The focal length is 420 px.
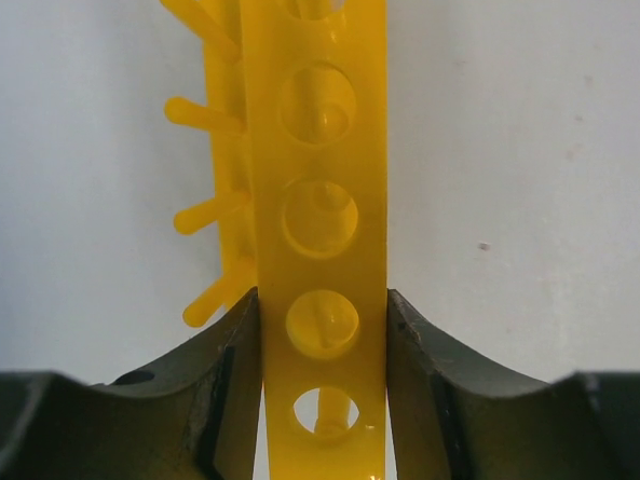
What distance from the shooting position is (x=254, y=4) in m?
0.109

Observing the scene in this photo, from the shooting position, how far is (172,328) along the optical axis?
0.237 metres

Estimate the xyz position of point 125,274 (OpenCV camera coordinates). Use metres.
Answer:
(-0.107, 0.019, 0.234)

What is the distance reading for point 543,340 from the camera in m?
0.208

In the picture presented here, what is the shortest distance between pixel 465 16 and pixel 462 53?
0.050ft

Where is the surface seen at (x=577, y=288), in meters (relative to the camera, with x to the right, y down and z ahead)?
(0.126, 0.024, 0.201)

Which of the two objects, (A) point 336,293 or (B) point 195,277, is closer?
(A) point 336,293

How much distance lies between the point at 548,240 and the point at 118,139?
221mm

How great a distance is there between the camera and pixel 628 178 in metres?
0.188

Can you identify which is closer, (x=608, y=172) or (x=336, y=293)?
(x=336, y=293)

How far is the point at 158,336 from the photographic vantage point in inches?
9.42

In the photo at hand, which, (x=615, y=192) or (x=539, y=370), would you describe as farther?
(x=539, y=370)

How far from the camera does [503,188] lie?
19.7 cm

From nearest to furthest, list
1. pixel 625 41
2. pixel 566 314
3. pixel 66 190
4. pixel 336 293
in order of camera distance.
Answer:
pixel 336 293 → pixel 625 41 → pixel 566 314 → pixel 66 190

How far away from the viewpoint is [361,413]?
0.126 meters

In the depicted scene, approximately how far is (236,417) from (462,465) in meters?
0.051

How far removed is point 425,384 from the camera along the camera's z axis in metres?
0.078

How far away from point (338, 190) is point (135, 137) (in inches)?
5.76

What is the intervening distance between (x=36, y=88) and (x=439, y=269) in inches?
8.90

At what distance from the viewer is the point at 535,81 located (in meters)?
0.186

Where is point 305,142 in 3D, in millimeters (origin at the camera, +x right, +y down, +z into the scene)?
(-4, -26, 113)

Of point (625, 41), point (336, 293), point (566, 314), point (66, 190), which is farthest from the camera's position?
point (66, 190)
